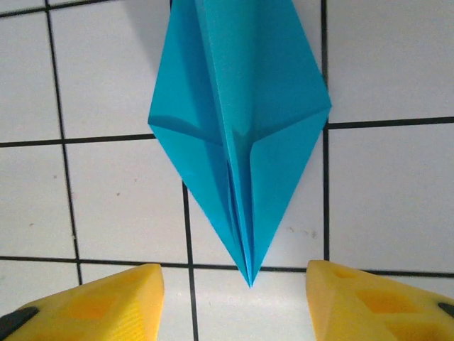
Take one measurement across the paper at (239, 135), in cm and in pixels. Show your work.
Real size: about 10.3 cm
Edge pixels: (149, 117), (311, 151)
Apparent size = sqrt((311 - 149)^2 + (151 - 117)^2) = 166 px
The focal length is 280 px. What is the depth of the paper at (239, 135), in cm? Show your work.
Depth = focal length * real size / apparent size = 280 * 10.3 / 166 = 17.4 cm
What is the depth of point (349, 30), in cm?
17.3
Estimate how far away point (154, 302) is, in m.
0.086
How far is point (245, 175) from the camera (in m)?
0.179
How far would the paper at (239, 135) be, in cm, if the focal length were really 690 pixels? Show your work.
Depth = focal length * real size / apparent size = 690 * 10.3 / 166 = 42.8 cm
